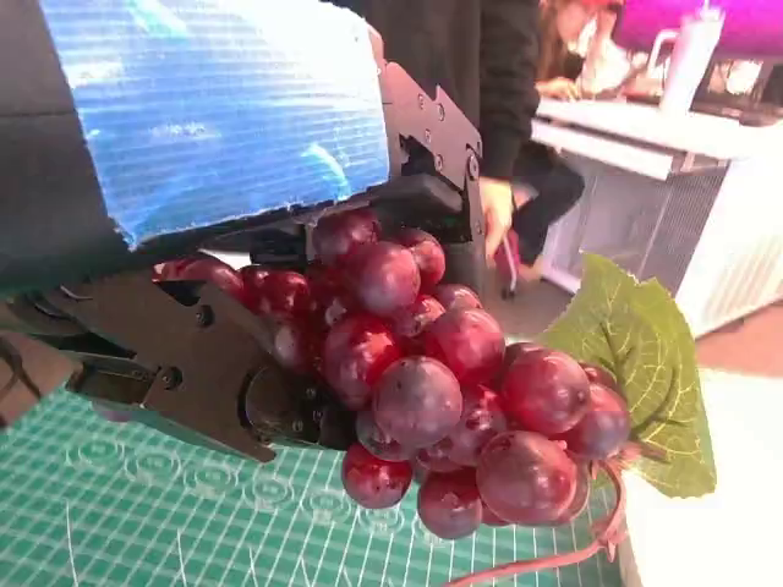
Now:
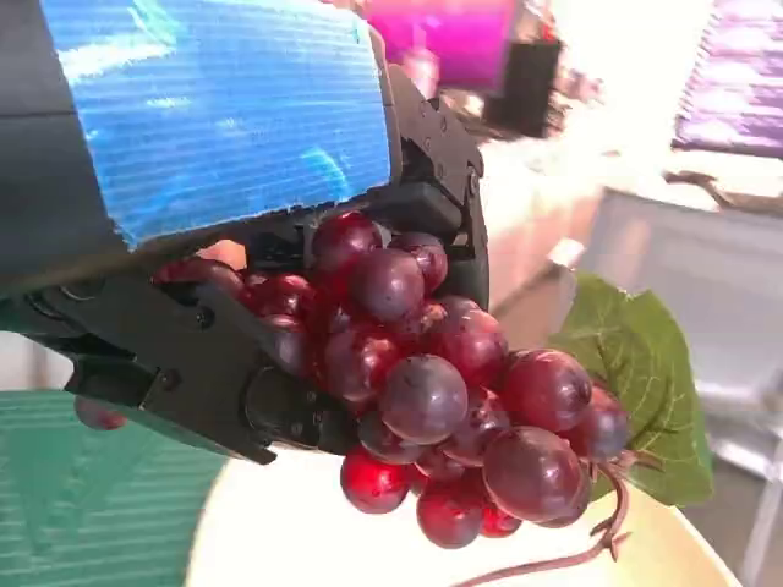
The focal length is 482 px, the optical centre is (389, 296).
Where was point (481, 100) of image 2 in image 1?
[763, 66]
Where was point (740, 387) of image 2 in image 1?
out of view
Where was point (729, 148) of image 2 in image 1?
out of view
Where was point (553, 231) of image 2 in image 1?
out of view
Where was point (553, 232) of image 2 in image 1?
out of view
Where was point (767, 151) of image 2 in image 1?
out of view
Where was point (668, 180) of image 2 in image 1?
out of view
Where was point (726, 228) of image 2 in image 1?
out of view
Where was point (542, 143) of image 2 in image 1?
out of view
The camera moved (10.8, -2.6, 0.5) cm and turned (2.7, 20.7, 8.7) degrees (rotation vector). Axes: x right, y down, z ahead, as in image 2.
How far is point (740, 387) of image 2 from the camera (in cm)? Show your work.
In image 1: out of view, so can't triangulate
Depth: about 96.2 cm
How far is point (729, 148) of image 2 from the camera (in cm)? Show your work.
In image 1: out of view, so can't triangulate
Depth: about 112.3 cm
